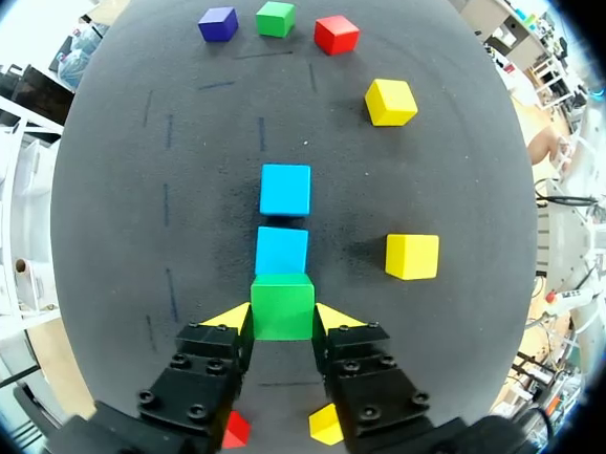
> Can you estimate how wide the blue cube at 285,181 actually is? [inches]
1.1 inches
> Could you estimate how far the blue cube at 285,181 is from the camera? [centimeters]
13.1 centimeters
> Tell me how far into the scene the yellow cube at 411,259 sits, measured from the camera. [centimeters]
12.5 centimeters
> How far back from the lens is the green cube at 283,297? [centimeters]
9.7 centimeters
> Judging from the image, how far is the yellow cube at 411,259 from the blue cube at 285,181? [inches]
3.8 inches
